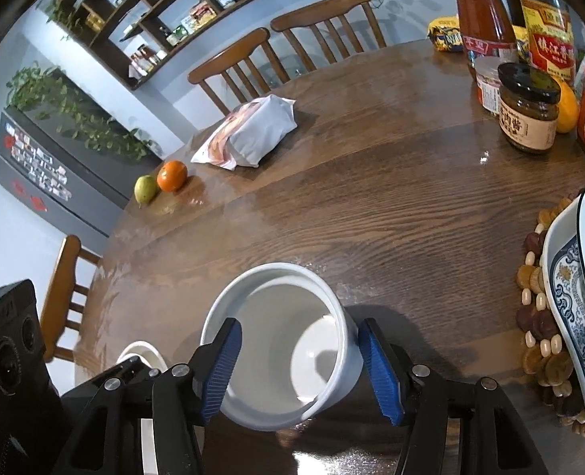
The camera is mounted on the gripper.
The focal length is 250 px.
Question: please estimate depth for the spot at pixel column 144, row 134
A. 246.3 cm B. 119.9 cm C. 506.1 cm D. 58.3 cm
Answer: B. 119.9 cm

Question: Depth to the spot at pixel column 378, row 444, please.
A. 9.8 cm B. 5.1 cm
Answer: A. 9.8 cm

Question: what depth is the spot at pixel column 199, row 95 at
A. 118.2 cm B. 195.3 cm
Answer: A. 118.2 cm

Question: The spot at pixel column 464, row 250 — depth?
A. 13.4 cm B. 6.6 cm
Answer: A. 13.4 cm

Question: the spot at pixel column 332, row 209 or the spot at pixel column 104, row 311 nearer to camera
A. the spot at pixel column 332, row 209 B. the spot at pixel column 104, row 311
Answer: A. the spot at pixel column 332, row 209

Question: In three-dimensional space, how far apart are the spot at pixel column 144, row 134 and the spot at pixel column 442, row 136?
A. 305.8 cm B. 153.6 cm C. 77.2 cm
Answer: B. 153.6 cm

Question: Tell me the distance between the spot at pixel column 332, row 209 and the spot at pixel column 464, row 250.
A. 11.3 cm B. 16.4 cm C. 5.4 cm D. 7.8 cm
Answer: A. 11.3 cm

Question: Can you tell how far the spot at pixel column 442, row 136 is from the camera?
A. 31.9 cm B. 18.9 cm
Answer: B. 18.9 cm

